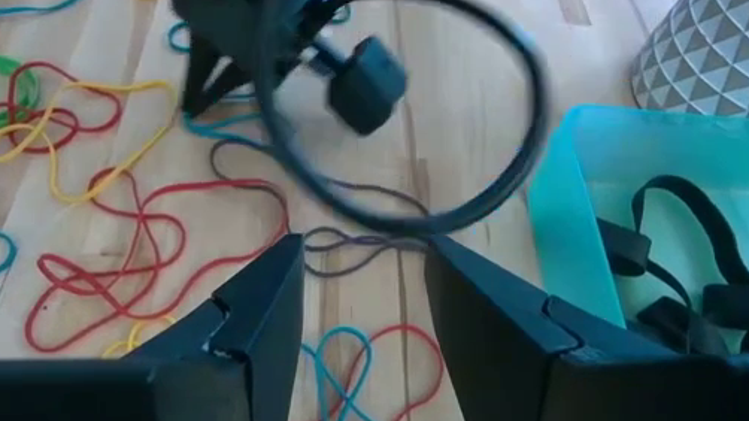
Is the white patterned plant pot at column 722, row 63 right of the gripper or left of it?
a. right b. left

a.

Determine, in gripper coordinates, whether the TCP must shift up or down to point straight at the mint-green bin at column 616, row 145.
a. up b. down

b.

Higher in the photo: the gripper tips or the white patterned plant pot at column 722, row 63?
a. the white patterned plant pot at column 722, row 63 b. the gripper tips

a.

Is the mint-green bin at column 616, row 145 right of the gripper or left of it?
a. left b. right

b.

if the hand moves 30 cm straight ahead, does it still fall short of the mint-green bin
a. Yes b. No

b.

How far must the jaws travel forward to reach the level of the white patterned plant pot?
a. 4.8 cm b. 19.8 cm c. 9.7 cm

b.

